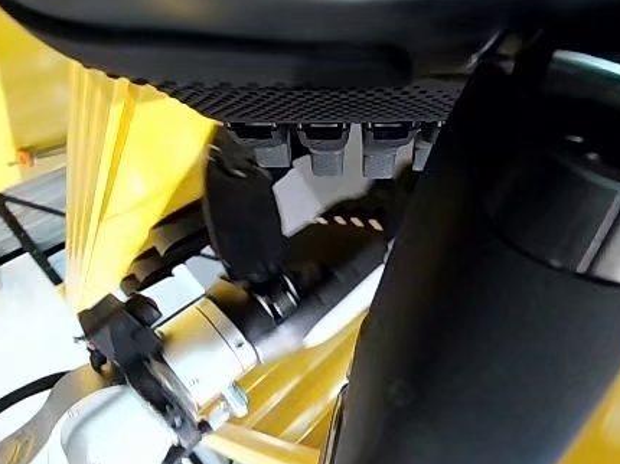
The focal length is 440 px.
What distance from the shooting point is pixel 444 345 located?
0.201ft

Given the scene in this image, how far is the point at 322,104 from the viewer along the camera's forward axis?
0.297 feet

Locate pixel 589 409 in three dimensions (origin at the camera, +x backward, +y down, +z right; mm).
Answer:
(-62, 26, 41)

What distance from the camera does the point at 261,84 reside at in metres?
0.071

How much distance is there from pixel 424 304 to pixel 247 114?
0.060m

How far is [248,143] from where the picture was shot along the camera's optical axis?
13.6 cm

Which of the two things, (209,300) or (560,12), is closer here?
(560,12)

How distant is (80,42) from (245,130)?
0.222ft

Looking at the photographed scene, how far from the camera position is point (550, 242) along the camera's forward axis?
0.158 feet

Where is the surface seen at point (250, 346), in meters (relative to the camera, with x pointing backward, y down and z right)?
(-0.235, 0.059, -0.030)

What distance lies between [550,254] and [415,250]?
1.9cm

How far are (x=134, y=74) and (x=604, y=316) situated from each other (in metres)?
0.077

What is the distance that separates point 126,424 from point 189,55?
229 millimetres

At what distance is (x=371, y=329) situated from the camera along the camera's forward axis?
0.079 meters

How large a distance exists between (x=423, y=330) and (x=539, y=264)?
2.0cm

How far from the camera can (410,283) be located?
0.213 ft

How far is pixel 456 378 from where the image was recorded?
6.3 cm

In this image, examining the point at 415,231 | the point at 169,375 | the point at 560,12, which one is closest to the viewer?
the point at 560,12

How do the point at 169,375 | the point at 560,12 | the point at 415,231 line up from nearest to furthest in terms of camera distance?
the point at 560,12 → the point at 415,231 → the point at 169,375

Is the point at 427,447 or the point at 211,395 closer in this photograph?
the point at 427,447

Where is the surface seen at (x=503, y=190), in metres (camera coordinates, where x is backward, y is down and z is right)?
(-0.049, -0.005, 0.023)

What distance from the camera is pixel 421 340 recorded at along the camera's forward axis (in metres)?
0.064
